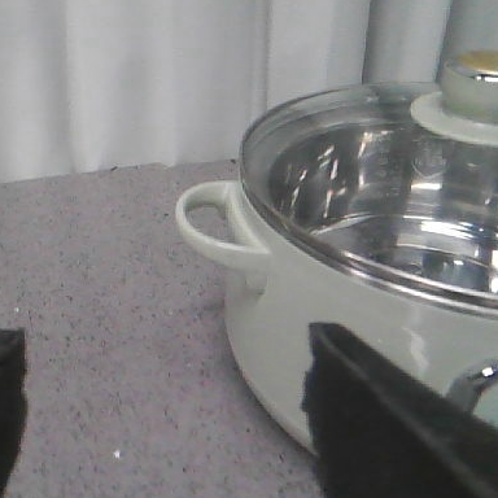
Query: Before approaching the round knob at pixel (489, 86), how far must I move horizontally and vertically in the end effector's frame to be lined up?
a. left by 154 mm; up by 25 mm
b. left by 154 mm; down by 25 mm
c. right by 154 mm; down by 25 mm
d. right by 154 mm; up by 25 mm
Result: d. right by 154 mm; up by 25 mm
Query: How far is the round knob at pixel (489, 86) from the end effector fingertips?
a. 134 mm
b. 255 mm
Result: b. 255 mm
